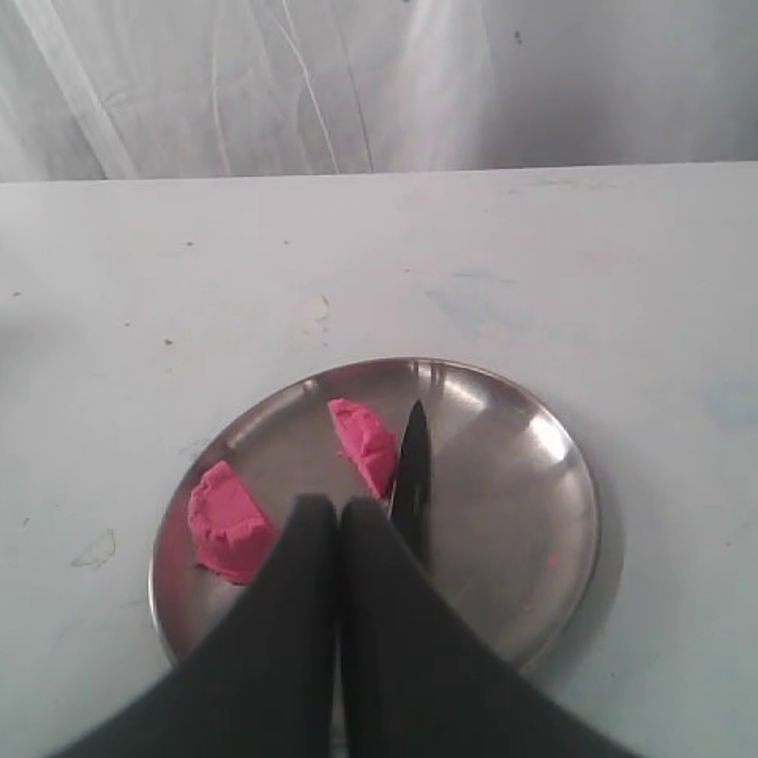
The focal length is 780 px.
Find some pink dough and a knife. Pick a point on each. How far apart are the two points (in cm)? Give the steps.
Pink dough: pixel (232, 532), depth: about 45.3 cm
Knife: pixel (408, 509), depth: about 44.0 cm
Offset across the image: about 10.2 cm
Depth offset = 45.3 - 44.0 = 1.3 cm
Total distance = sqrt(offset across the image^2 + depth offset^2) = sqrt(10.2^2 + 1.3^2) = 10.3 cm
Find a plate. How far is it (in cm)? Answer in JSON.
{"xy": [514, 512], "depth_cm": 42.0}
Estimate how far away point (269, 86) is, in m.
0.83
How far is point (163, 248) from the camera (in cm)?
76.0
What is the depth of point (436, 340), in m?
0.55
